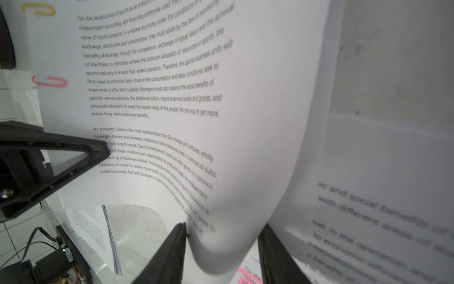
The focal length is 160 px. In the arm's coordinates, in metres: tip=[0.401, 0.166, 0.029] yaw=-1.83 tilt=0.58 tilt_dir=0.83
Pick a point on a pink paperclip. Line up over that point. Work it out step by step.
Pink paperclip: pixel (52, 78)
Going straight down, the gripper lands at: (230, 220)
Error right in the image: about -0.154 m
Error up in the image: about 0.089 m
Image right, in the arm's axes = (cos(yaw), sin(yaw)) = (cos(-1.83), sin(-1.83)) = (-0.256, -0.967)
Image up, in the arm's axes = (-sin(yaw), cos(yaw)) = (0.967, -0.256)
Move = error right * image right + error up * image up = -0.154 * (-0.256, -0.967) + 0.089 * (0.967, -0.256) = (0.125, 0.126) m
Goal = tip + move = (0.401, 0.166) + (0.125, 0.126) = (0.526, 0.292) m
Length of the move = sqrt(0.125^2 + 0.126^2) = 0.177 m
Lined up already (within 0.02 m)? 0.177 >= 0.02, so no
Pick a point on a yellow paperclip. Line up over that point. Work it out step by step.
Yellow paperclip: pixel (46, 14)
Going straight down, the gripper lands at: (230, 220)
Error right in the image: about -0.151 m
Error up in the image: about 0.135 m
Image right, in the arm's axes = (cos(yaw), sin(yaw)) = (cos(-1.83), sin(-1.83)) = (-0.256, -0.967)
Image up, in the arm's axes = (-sin(yaw), cos(yaw)) = (0.967, -0.256)
Move = error right * image right + error up * image up = -0.151 * (-0.256, -0.967) + 0.135 * (0.967, -0.256) = (0.169, 0.111) m
Goal = tip + move = (0.401, 0.166) + (0.169, 0.111) = (0.570, 0.277) m
Length of the move = sqrt(0.169^2 + 0.111^2) = 0.202 m
Lined up already (within 0.02 m)? 0.202 >= 0.02, so no
